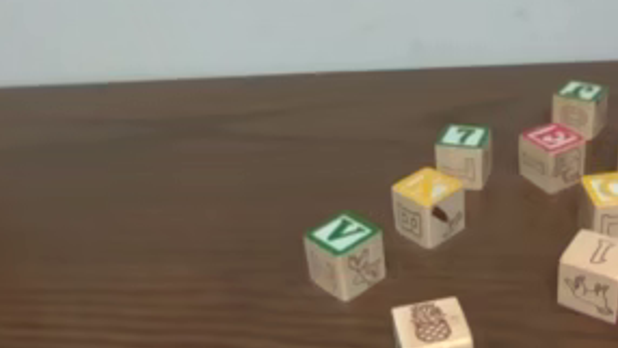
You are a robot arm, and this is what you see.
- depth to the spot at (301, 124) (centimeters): 55.2
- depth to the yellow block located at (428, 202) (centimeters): 37.7
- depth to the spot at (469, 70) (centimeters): 59.4
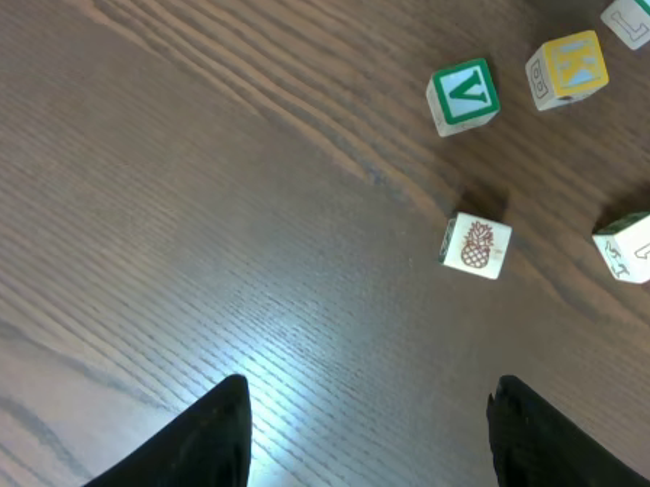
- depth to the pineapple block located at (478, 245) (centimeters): 24.5
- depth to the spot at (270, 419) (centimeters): 29.1
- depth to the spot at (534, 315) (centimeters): 27.2
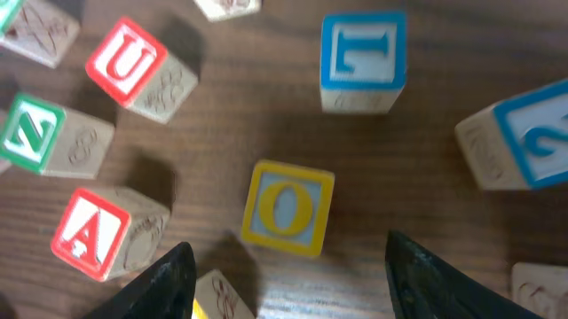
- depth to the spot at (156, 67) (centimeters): 12.1
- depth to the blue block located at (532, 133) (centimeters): 9.2
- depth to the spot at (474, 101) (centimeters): 12.5
